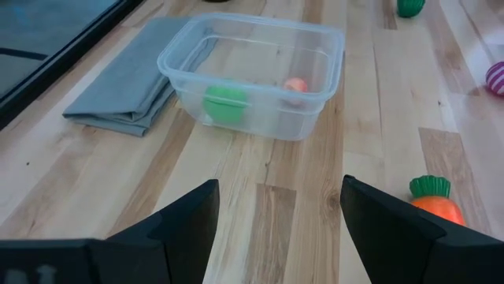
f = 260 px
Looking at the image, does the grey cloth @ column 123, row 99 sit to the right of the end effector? No.
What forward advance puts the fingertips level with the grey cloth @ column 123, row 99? Around 20.9 centimeters forward.
